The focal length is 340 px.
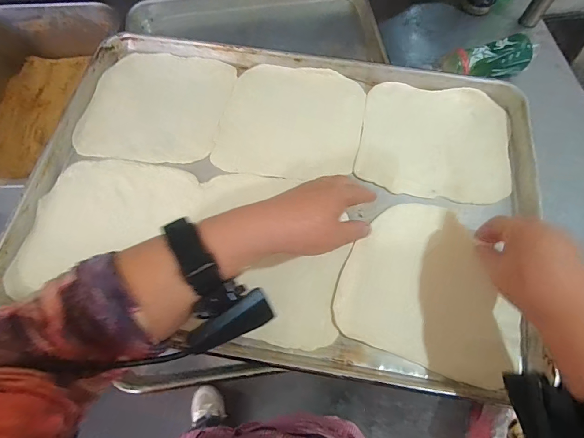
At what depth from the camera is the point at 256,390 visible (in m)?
1.142

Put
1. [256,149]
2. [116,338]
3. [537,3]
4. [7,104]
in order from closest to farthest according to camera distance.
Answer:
[116,338], [256,149], [7,104], [537,3]

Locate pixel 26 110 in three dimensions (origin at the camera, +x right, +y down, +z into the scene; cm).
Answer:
(-47.7, -19.5, 61.7)

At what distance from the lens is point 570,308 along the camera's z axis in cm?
26.5

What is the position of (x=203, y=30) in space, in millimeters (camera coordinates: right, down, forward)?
(-165, -353, 642)

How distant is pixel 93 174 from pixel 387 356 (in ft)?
1.360

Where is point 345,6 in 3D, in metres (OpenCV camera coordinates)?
(0.096, -0.379, 0.610)

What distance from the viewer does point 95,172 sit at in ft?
1.438

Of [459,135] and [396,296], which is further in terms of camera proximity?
[459,135]

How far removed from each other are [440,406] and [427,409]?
4.3 cm

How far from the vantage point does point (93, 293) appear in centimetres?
24.1

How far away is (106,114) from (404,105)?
1.367 ft

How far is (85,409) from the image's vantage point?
25.4cm

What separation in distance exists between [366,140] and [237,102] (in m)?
0.187

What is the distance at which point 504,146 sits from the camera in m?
0.455

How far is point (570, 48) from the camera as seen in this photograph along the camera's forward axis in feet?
3.463

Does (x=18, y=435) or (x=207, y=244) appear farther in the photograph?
(x=207, y=244)

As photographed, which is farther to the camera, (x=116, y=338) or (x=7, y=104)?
(x=7, y=104)

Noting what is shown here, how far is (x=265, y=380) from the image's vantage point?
115.5 centimetres

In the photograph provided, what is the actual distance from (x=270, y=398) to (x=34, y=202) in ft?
3.196

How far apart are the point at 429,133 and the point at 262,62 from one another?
0.258 m

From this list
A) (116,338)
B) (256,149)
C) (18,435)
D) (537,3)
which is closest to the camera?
(18,435)

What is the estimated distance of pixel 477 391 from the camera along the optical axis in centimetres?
33.6
